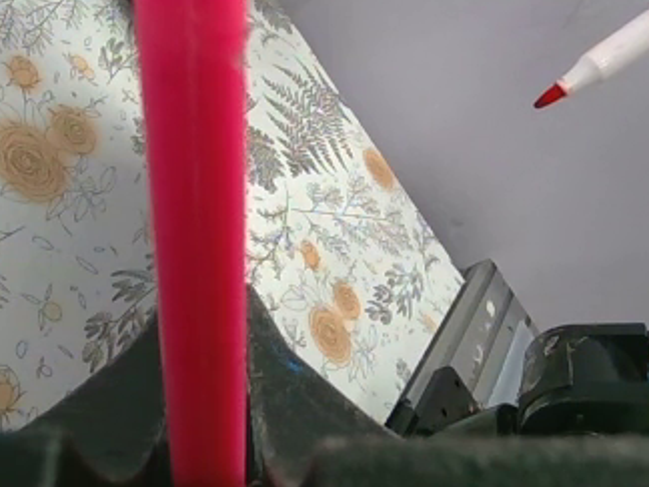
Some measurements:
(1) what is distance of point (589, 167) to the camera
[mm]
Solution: about 686mm
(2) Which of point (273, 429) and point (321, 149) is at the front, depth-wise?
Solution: point (273, 429)
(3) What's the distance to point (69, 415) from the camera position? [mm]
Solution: about 83mm
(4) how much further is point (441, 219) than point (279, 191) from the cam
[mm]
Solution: about 215mm
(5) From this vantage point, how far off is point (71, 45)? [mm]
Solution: about 424mm
